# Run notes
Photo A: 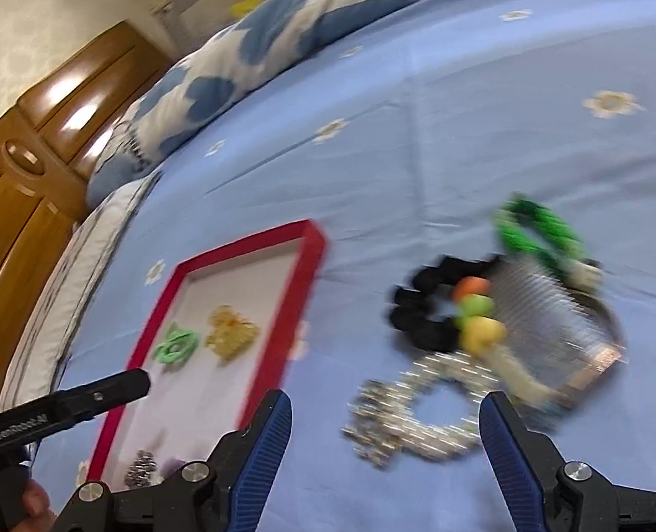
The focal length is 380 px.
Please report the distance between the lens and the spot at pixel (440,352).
About 19cm

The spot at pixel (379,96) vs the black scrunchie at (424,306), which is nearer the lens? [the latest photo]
The black scrunchie at (424,306)

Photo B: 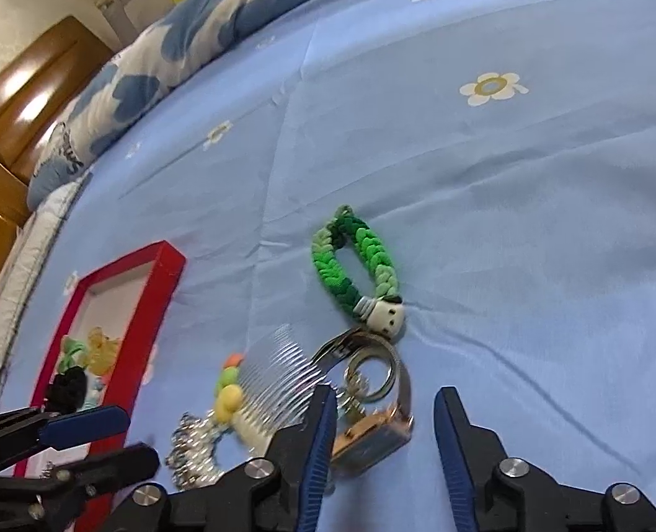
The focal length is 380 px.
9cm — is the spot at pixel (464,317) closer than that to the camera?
No

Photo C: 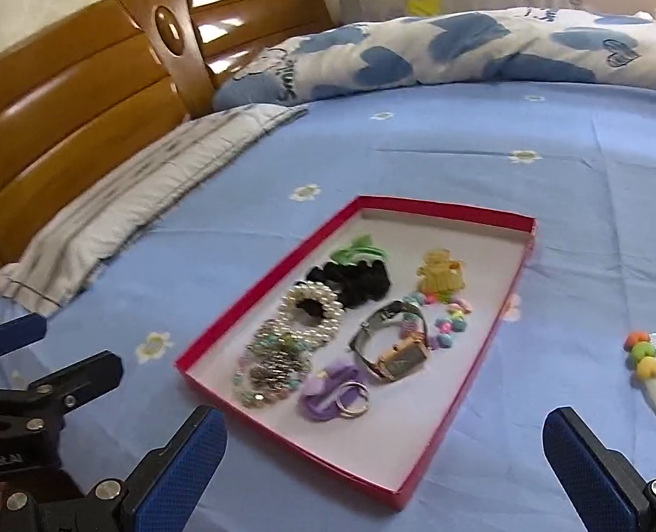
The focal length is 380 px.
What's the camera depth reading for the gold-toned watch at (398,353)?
About 24cm

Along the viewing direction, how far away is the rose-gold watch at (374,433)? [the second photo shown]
About 13cm

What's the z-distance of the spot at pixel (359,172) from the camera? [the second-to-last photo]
About 25cm

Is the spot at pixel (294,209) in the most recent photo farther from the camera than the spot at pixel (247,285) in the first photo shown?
Yes

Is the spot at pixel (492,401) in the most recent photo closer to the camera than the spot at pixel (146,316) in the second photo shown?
Yes

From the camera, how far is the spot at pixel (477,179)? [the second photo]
About 20cm

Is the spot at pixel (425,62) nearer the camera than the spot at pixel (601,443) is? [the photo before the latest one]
No

